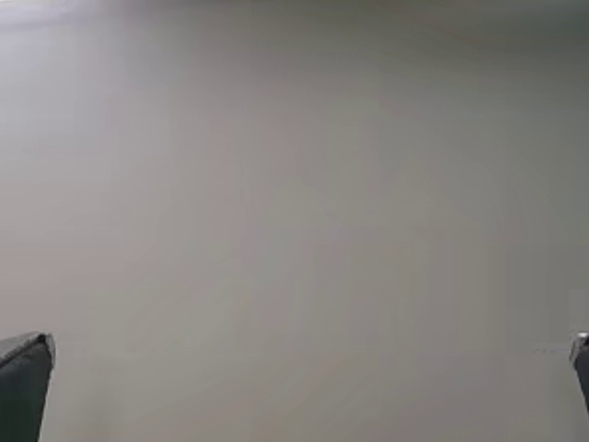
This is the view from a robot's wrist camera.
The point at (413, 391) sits 12.9 cm from the camera.
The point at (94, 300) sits 15.9 cm from the camera.
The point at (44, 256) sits 17.6 cm from the camera.
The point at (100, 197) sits 19.5 cm from the camera.
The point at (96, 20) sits 30.4 cm from the camera.
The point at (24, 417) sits 9.1 cm from the camera.
